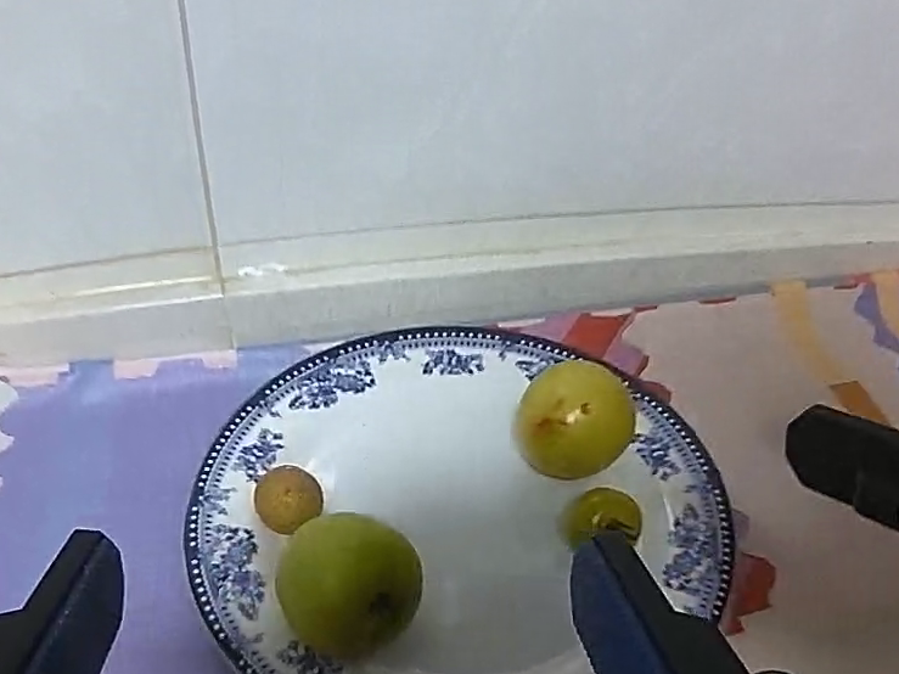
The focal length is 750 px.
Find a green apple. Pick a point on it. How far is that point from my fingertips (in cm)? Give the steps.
Where the fingertips would meet: pixel (345, 541), depth: about 13.1 cm
Green apple: pixel (348, 583), depth: about 22.6 cm
Forward = object depth - fingertip depth = 22.6 - 13.1 = 9.5 cm
Right of the fingertips: about 0.1 cm
Down from the fingertips: about 3.9 cm
Straight-line distance = sqrt(forward^2 + right^2 + down^2) = sqrt(9.5^2 + 0.1^2 + 3.9^2) = 10.3 cm
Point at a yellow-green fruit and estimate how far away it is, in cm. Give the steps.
Location: (576, 419)
Opposite edges: (520, 454), (625, 388)
Apparent size = sqrt((625 - 520)^2 + (454 - 388)^2) = 124 px
True size: about 5.0 cm
Depth = focal length * true size / apparent size = 750 * 5.0 / 124 = 30.2 cm
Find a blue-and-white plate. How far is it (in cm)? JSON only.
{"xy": [670, 494], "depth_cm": 28.5}
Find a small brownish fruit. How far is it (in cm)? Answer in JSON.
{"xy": [288, 498], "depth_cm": 28.1}
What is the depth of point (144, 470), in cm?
32.2
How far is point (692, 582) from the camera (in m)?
0.25
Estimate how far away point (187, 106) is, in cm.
30.9
